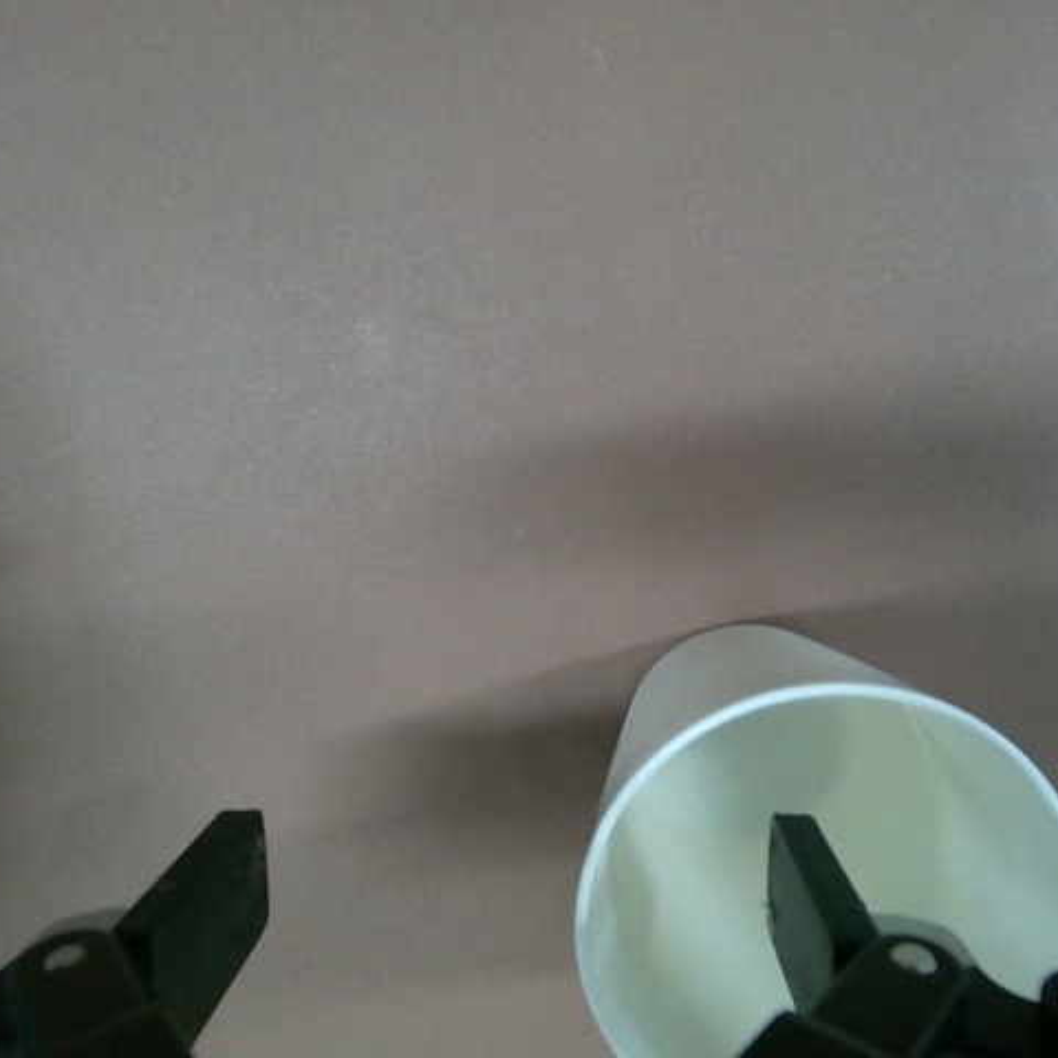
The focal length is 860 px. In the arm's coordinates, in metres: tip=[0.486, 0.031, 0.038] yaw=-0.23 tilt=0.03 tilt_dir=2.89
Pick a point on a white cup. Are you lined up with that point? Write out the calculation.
White cup: at (688, 880)
Spot straight below the gripper: (536, 771)
Error right in the image ≈ 0.036 m
Error up in the image ≈ -0.020 m
Image right, in the arm's axes = (cos(yaw), sin(yaw)) = (cos(-0.23), sin(-0.23)) = (0.974, -0.228)
Image up, in the arm's axes = (-sin(yaw), cos(yaw)) = (0.228, 0.974)
Move = error right * image right + error up * image up = 0.036 * (0.974, -0.228) + (-0.020) * (0.228, 0.974) = (0.031, -0.028) m
Goal = tip + move = (0.486, 0.031) + (0.031, -0.028) = (0.517, 0.003) m
Distance to move = sqrt(0.031^2 + (-0.028)^2) = 0.042 m
Lined up (within 0.02 m)? 0.042 >= 0.02, so no
